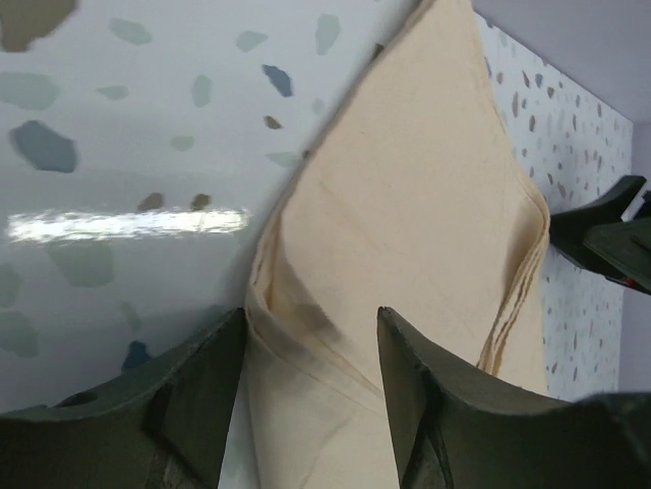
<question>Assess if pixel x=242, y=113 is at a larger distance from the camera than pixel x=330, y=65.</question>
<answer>no</answer>
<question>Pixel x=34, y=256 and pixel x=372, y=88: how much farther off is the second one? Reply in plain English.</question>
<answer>8.2cm behind.</answer>
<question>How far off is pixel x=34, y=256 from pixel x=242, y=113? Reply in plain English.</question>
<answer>The distance is about 8.2cm.</answer>
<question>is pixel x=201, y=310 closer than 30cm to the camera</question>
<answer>yes</answer>
